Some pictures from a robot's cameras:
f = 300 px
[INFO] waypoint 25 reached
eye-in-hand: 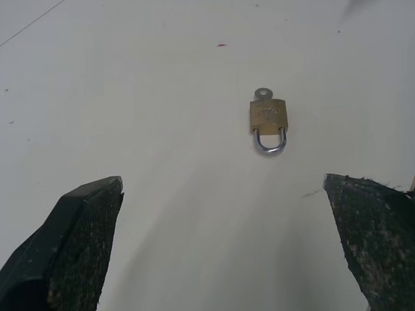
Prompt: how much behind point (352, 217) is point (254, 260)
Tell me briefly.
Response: by 2.3 inches

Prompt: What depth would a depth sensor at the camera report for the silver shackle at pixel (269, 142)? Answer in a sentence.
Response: It's 7.3 inches away.

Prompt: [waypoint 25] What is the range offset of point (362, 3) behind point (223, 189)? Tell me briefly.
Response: Around 2.6 inches, I think.

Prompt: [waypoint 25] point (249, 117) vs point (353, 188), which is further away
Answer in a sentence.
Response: Point (249, 117) is further.

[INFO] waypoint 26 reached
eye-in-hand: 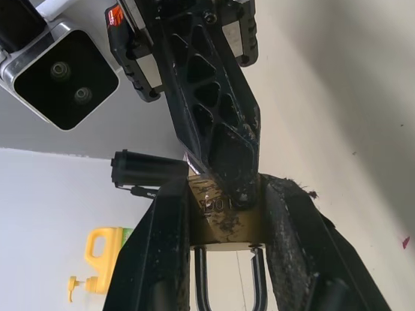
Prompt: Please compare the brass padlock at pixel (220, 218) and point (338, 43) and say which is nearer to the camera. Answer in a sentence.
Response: The brass padlock at pixel (220, 218) is closer.

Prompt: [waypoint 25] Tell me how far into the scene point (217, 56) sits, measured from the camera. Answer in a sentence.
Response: The camera is 9.2 inches from point (217, 56).

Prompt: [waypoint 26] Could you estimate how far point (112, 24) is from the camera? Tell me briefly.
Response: Looks like 5.2 inches.

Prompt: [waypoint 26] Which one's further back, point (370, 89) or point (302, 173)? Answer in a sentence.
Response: That would be point (302, 173).

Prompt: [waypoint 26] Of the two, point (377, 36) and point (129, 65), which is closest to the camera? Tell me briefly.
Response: Should be point (129, 65).

